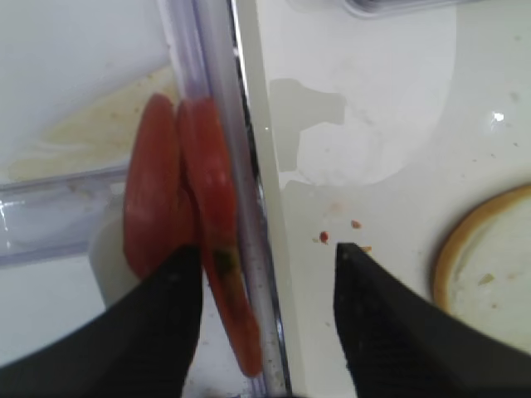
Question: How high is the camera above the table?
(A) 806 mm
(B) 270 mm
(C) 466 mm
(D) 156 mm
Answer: (D) 156 mm

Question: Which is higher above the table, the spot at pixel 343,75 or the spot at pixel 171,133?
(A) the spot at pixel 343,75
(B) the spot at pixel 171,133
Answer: (B) the spot at pixel 171,133

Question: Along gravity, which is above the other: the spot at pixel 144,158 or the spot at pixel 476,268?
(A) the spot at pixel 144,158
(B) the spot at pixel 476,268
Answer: (A) the spot at pixel 144,158

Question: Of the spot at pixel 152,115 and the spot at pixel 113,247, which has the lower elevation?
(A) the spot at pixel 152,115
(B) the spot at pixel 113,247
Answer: (A) the spot at pixel 152,115

